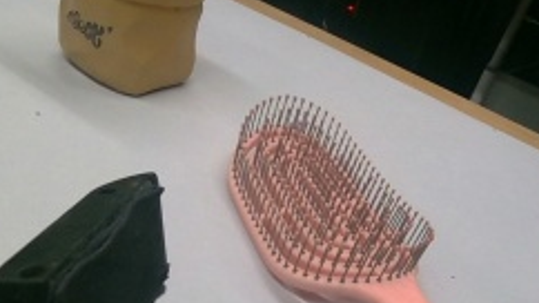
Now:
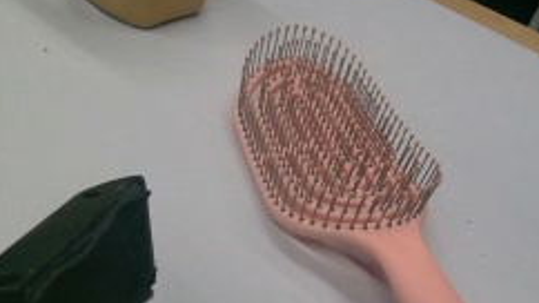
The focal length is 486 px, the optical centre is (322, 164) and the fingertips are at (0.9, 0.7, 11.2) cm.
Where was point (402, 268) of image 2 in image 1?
out of view
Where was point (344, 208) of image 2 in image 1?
[344, 263]
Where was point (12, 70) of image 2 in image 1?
[5, 132]
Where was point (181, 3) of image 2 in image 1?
[170, 73]
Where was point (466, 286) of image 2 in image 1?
out of view
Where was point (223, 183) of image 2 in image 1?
[223, 243]
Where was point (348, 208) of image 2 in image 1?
[348, 263]
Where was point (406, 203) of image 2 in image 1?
[400, 259]
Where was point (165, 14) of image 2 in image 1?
[155, 83]
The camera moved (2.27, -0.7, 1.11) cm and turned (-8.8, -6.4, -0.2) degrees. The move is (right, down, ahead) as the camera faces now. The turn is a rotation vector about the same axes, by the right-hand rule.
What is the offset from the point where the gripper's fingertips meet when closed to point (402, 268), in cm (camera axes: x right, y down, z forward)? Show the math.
Same point in image 1: out of view, so can't triangulate
Depth ≈ 17.0 cm
Right of the camera = (x − centre x) × depth / focal length = (402 − 322) × 17.0 / 486 = 2.8 cm
Down from the camera = (y − centre y) × depth / focal length = (268 − 164) × 17.0 / 486 = 3.6 cm
From the fingertips = (right, down, depth) − fingertips = (2.8, 3.6, 17.0) − (0.9, 0.7, 11.2) = (1.9, 2.9, 5.8) cm
Between the fingers? no
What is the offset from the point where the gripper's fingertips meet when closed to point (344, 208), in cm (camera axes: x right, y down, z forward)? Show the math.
Same point in image 1: (344, 263)
Lens distortion: small
Without the rotation = (344, 263) rotated by (8.8, 6.4, 0.2) degrees = (398, 188)
Disparity in x = 398 − 344 = 54 px
Pixels from centre = 398 − 322 = 76 px
Depth = (focal length × move right − pixels from centre × move ahead) / disparity = (486 × 2.27 − 76 × 1.11) / 54 = (1103.22 − 84.36) / 54 = 1018.86 / 54 = 18.9 cm
Right of the camera = (x − centre x) × depth / focal length = (344 − 322) × 18.9 / 486 = 0.9 cm
Down from the camera = (y − centre y) × depth / focal length = (208 − 164) × 18.9 / 486 = 1.7 cm
From the fingertips = (right, down, depth) − fingertips = (0.9, 1.7, 18.9) − (0.9, 0.7, 11.2) = (0.0, 1.0, 7.7) cm
Between the fingers? no
